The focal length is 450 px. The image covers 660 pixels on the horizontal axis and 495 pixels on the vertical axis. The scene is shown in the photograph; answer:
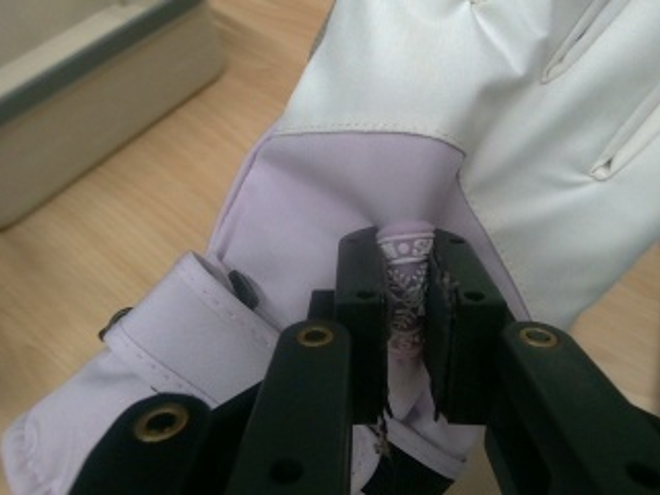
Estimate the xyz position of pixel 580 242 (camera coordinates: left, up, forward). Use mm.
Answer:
(-62, 1, 107)

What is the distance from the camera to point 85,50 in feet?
1.01

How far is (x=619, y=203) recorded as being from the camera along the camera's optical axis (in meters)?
0.10

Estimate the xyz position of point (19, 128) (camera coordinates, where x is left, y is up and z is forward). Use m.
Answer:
(0.203, 0.078, 0.304)

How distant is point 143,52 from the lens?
1.109 ft

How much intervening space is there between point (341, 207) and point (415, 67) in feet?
0.11

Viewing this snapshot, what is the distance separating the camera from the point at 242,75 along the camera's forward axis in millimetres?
414

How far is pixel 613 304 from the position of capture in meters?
0.28

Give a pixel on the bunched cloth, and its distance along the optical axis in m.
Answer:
[405, 293], 0.093 m

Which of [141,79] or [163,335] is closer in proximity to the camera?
[163,335]

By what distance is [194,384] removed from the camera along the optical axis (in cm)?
9.5

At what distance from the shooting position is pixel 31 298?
0.32 meters

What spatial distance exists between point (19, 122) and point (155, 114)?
103mm

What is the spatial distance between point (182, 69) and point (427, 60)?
0.33 meters

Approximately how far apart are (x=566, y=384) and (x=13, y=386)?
32.9 cm

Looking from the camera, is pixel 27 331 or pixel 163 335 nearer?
pixel 163 335

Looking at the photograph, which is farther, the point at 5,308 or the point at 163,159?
the point at 163,159

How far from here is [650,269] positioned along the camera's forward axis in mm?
287
